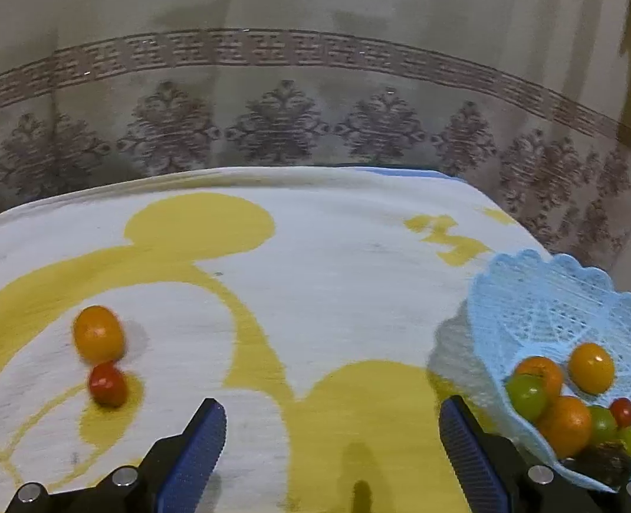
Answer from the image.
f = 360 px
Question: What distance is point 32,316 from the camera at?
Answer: 22.2 centimetres

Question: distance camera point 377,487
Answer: 16.4 centimetres

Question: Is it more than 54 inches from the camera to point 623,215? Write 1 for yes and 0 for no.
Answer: 0

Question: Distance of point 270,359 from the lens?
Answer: 23.0 centimetres

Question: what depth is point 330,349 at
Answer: 24.0 centimetres

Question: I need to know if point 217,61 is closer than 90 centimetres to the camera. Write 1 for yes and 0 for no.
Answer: 1

